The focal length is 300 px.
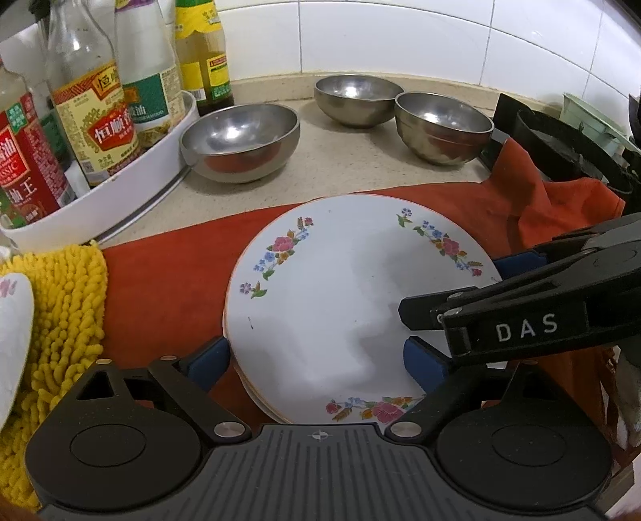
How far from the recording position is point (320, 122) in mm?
361

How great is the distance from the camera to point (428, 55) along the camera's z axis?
1.231ft

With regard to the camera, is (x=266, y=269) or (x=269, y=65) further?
(x=269, y=65)

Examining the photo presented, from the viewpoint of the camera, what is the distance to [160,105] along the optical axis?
22.7 centimetres

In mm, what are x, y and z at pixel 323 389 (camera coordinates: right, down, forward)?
(3, 57, 135)

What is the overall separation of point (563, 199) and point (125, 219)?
0.43 m

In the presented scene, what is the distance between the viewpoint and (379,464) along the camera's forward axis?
0.158ft

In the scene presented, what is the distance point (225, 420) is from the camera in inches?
2.48

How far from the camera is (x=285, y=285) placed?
0.524 feet

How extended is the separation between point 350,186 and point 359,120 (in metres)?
0.11

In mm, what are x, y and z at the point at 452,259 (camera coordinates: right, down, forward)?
(84, -7, 174)

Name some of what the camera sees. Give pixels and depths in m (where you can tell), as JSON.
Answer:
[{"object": "white tray", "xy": [132, 176], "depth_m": 0.217}, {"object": "yellow chenille mat", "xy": [64, 317], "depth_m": 0.167}, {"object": "red cloth", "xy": [160, 289], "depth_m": 0.200}, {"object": "black stove", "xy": [569, 148]}]

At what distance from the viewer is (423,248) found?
17.9 centimetres

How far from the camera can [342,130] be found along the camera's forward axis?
1.133ft

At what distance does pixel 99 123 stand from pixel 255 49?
294 mm

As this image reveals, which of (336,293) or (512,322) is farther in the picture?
(336,293)

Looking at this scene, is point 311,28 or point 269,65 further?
point 269,65

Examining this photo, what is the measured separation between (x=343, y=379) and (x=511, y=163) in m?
0.26
